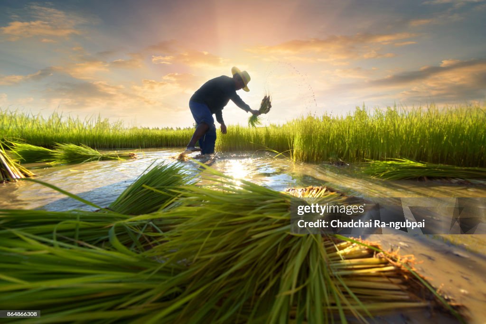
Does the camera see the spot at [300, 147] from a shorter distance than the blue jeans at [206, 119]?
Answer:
Yes.
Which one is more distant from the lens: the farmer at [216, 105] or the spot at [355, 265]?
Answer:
The farmer at [216, 105].
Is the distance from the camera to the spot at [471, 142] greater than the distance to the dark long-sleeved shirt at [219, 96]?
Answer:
No.
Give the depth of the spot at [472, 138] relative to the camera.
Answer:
2.704 meters.
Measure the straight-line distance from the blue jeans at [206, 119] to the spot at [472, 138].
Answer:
3.200 meters.
